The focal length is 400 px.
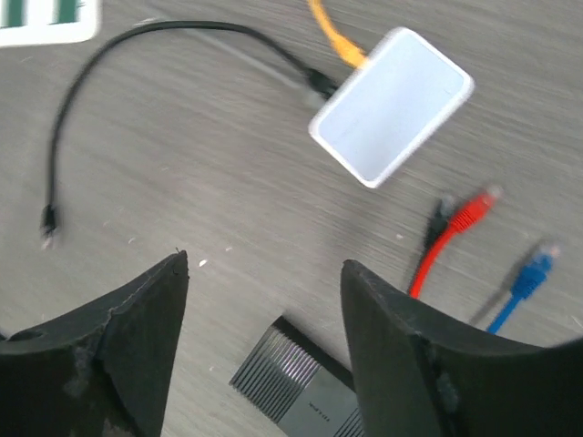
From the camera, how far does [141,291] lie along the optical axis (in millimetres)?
101

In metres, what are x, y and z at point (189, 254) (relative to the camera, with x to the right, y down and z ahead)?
(-0.095, 0.034, 0.364)

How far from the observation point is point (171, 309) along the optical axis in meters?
0.12

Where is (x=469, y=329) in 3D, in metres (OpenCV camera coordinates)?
(0.037, 0.023, 0.083)

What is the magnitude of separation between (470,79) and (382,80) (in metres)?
0.07

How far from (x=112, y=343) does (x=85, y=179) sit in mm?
371

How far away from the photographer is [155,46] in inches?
14.74

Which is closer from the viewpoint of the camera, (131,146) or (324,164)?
(324,164)

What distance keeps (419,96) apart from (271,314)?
210 mm

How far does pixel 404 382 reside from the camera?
0.08 metres

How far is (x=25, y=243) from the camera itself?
418mm

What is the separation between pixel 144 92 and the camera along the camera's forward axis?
14.87 inches

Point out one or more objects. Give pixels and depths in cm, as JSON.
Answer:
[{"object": "switch", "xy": [392, 105], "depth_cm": 29.4}]

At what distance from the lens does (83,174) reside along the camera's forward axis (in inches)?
15.65

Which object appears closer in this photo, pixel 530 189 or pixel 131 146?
pixel 530 189

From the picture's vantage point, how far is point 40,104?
414mm

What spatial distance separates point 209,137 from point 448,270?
23.1 centimetres

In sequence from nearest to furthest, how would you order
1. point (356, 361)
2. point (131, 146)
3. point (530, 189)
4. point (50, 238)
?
point (356, 361)
point (530, 189)
point (131, 146)
point (50, 238)
